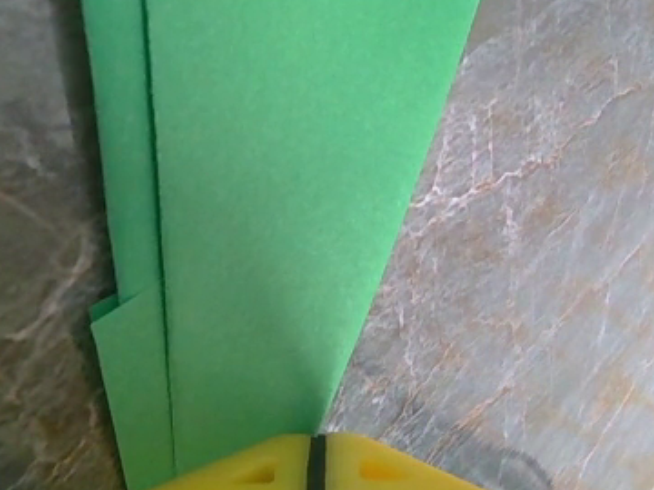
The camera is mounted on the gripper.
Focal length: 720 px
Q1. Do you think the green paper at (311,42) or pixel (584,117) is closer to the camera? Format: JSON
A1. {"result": "green paper at (311,42)"}

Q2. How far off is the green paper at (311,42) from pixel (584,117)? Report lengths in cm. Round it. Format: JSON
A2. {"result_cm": 7}

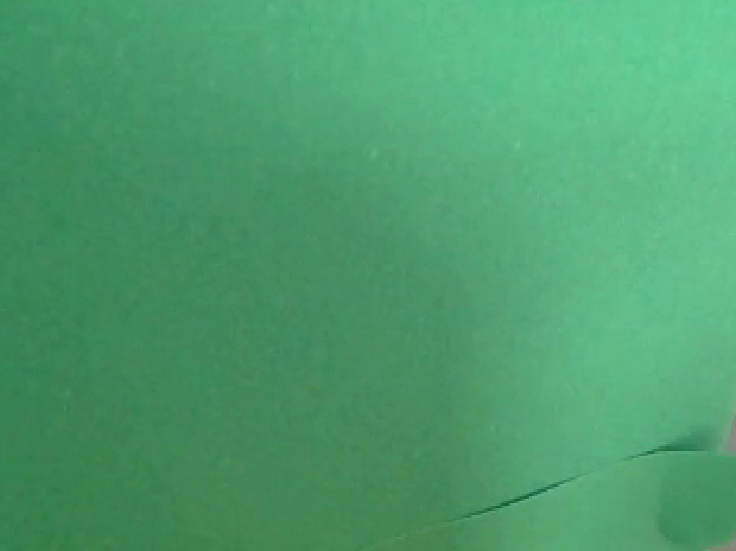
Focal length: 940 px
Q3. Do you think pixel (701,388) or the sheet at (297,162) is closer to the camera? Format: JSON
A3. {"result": "sheet at (297,162)"}

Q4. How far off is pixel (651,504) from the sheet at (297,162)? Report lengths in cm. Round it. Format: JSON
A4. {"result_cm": 7}

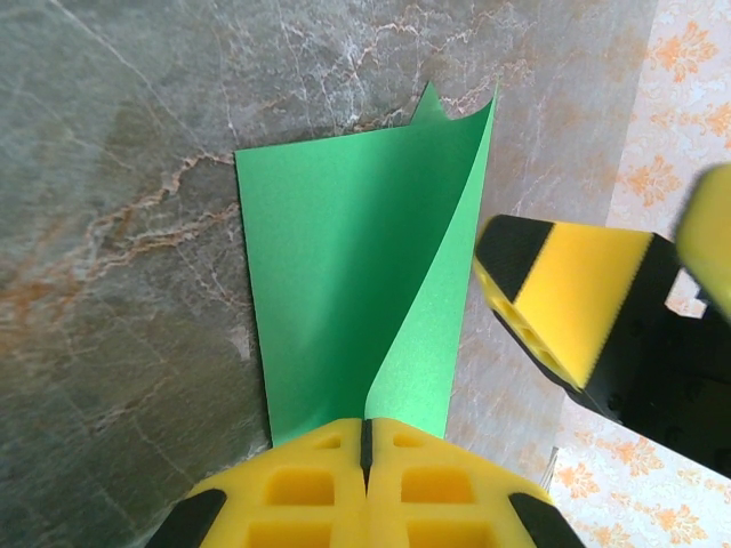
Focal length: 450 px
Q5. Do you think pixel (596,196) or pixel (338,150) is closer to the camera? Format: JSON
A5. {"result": "pixel (338,150)"}

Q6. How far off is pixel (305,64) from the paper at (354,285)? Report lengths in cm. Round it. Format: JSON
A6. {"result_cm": 5}

